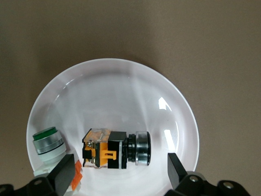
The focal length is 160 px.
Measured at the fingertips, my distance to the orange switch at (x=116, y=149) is 0.8 in.
